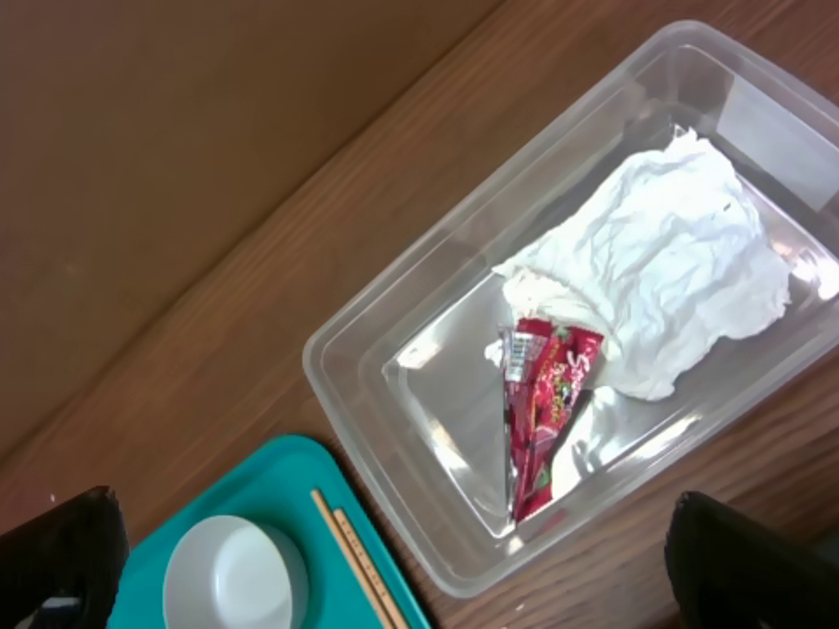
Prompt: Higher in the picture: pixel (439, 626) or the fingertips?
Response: The fingertips

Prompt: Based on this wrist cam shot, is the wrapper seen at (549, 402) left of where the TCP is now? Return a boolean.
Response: False

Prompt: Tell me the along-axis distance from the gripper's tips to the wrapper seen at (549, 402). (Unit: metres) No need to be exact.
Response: Roughly 0.23 metres

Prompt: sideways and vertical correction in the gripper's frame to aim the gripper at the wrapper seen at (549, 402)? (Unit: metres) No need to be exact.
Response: 0.10 metres right / 0.13 metres down

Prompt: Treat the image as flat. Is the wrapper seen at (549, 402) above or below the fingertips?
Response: Above

